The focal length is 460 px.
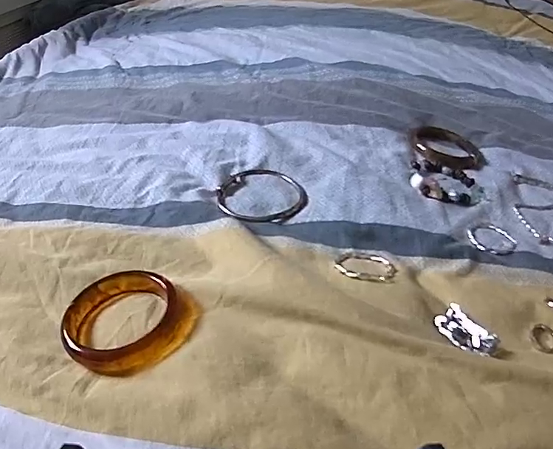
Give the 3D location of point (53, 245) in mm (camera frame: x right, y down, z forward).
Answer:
(-170, 10, 319)

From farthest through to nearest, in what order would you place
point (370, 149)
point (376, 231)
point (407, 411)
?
point (370, 149)
point (376, 231)
point (407, 411)

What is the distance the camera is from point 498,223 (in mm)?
349

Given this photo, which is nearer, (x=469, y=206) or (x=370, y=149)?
(x=469, y=206)

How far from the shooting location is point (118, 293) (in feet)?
0.910

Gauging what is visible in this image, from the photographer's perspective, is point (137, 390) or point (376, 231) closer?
point (137, 390)

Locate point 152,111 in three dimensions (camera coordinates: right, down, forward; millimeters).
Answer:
(-150, -145, 541)

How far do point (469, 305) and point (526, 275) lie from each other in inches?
2.68

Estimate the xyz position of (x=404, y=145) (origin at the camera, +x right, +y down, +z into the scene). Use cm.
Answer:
(13.0, -8.4, 44.9)

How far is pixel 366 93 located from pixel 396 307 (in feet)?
1.217

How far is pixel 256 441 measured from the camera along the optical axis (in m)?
0.194

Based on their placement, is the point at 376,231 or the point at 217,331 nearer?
the point at 217,331

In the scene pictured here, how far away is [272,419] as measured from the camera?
0.203 metres

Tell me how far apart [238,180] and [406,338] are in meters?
0.209

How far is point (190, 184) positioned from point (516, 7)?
4.972ft

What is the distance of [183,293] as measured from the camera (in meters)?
0.276

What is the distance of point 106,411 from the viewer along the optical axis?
208 millimetres

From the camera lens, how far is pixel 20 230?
1.106 ft

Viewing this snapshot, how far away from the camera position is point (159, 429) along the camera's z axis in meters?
0.200

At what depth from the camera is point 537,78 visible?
2.505 feet

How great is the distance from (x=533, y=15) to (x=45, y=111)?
1520 millimetres

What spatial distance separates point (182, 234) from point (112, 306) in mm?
80

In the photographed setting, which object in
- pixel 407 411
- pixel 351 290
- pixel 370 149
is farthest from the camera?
pixel 370 149
